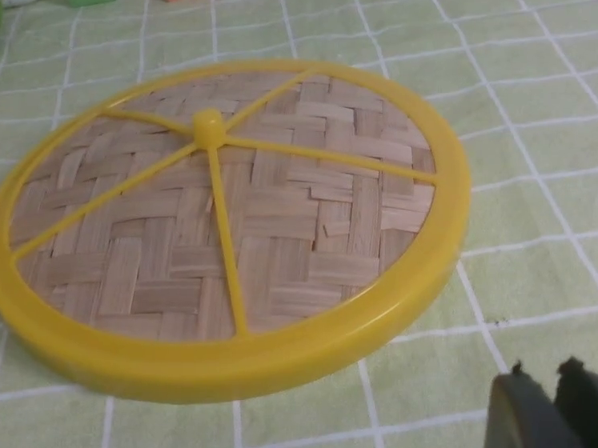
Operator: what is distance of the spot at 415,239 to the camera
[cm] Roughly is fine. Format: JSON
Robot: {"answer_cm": 29}
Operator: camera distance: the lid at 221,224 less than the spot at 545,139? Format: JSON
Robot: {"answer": true}
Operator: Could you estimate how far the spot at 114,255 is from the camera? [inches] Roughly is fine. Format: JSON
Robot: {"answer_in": 11}
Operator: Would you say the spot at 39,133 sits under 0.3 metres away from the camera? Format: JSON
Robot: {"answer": false}
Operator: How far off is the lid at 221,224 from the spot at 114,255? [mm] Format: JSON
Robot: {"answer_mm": 46}
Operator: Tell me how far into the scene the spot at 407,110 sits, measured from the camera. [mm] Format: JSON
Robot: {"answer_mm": 360}
